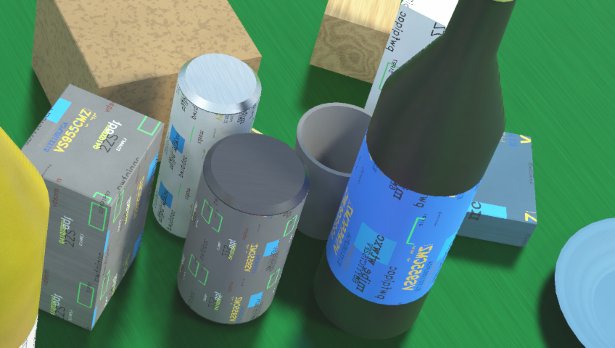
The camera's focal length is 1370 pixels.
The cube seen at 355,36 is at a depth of 104.8 centimeters.
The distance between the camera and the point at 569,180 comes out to 105.4 centimeters.
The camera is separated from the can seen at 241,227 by 81.8 centimeters.
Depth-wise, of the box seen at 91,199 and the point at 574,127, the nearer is the box seen at 91,199.
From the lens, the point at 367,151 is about 81.9 centimeters away.
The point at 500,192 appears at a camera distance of 98.9 centimeters.
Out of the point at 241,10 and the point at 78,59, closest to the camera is the point at 78,59.
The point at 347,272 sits 87.8 centimeters from the camera.
